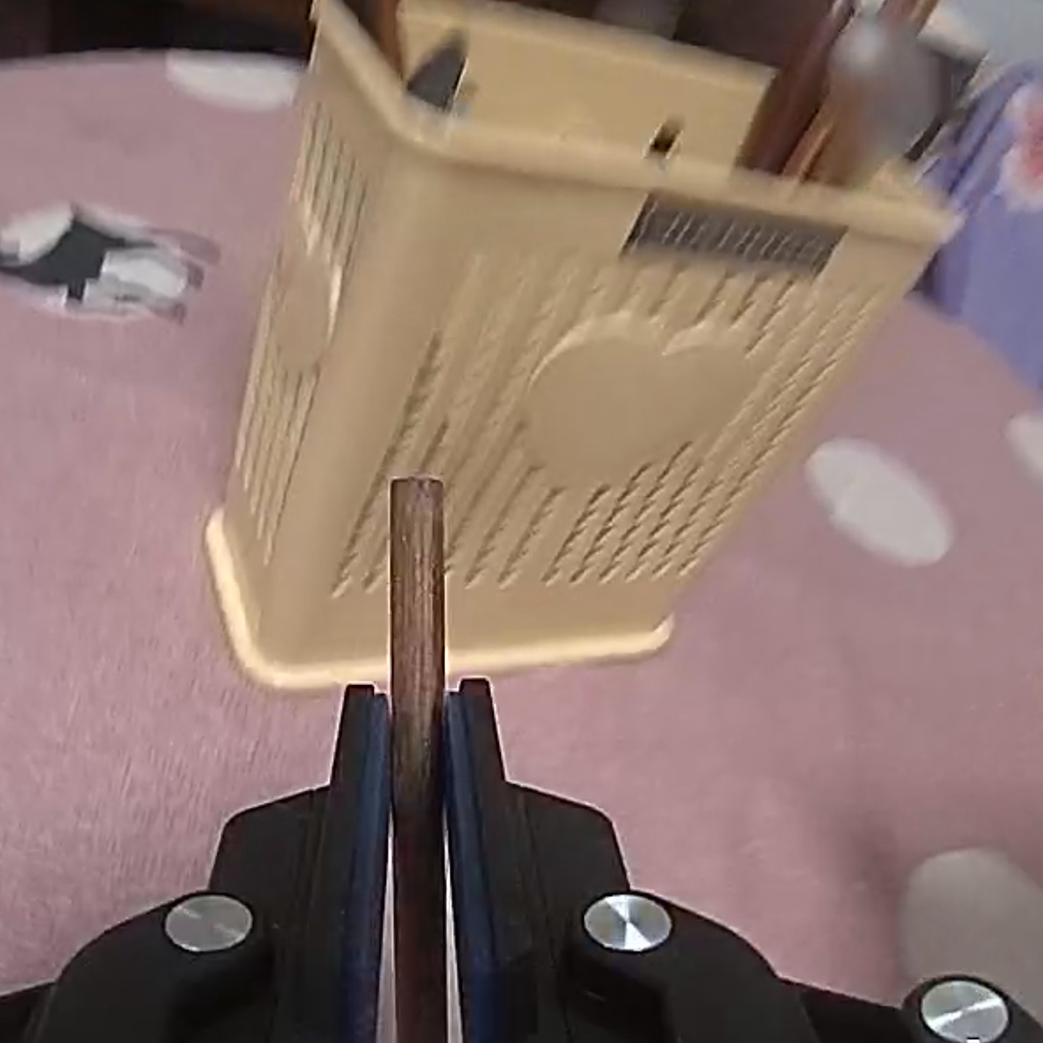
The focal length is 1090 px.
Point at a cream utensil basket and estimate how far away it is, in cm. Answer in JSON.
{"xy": [537, 295], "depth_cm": 19.9}
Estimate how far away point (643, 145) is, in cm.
26.3
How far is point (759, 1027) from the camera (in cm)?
6.2
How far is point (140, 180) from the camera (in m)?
0.434
